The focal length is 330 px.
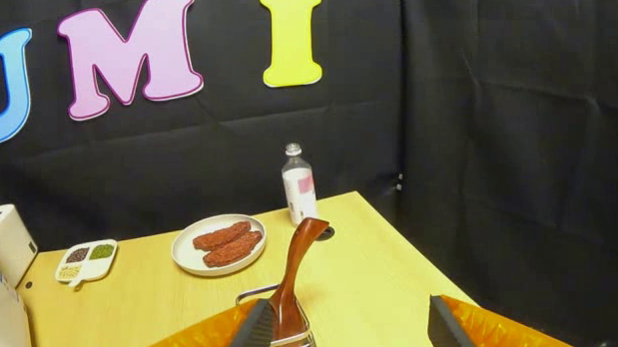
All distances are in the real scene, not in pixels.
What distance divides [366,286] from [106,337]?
1.525 feet

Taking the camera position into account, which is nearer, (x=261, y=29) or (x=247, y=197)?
(x=261, y=29)

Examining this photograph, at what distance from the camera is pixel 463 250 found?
3.139ft

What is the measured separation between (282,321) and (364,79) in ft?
2.768

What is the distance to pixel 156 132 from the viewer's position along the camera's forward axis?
748 millimetres

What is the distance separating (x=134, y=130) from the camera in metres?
0.721

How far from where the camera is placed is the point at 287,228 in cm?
70.1

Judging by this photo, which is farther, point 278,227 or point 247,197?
point 247,197

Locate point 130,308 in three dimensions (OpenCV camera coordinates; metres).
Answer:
(-0.332, 0.277, 0.468)

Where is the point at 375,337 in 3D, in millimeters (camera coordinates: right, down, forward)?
(85, 257, 380)

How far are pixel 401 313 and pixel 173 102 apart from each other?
0.725m

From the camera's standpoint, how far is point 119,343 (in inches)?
14.98

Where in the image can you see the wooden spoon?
[293, 275]

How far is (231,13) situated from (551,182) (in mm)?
983

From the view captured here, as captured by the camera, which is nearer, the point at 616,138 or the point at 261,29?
the point at 616,138

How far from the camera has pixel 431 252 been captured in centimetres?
108.3

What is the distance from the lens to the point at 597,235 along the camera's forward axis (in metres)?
0.555

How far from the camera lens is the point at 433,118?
0.951m
